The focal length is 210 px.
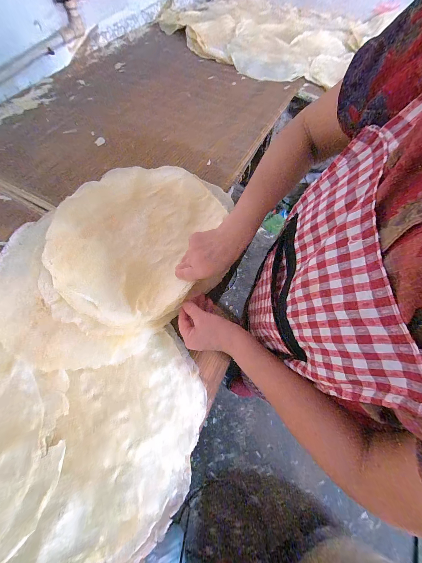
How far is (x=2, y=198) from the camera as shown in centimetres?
49.2

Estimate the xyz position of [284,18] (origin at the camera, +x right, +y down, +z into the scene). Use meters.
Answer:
(0.348, -1.257, 1.004)

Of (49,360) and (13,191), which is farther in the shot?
(13,191)

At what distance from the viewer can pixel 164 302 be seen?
1.172 ft

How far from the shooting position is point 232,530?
32.33 inches

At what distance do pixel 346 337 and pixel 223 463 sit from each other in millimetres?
1048

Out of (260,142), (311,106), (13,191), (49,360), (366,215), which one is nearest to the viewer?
(366,215)

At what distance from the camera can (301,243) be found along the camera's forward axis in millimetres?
257

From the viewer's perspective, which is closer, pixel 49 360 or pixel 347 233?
pixel 347 233

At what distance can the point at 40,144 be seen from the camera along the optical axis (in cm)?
59.0

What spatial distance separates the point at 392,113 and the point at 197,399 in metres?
0.431

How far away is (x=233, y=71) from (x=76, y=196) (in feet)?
2.543

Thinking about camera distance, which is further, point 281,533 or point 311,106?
point 281,533

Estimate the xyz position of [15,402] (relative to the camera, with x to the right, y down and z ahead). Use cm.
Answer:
(-30.1, 18.6, 33.0)

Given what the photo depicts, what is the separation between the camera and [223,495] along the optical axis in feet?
2.893

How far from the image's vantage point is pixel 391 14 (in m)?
0.989

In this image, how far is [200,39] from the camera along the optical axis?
33.18 inches

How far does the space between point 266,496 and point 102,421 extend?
3.127 feet

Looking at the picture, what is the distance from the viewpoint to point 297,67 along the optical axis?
2.652 feet

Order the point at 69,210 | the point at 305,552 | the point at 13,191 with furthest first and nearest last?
the point at 305,552, the point at 13,191, the point at 69,210

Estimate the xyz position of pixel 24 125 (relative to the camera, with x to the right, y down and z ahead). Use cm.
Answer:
(-54.9, -46.0, 61.7)

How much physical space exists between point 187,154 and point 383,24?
132.5 cm

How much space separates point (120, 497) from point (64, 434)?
0.382 feet
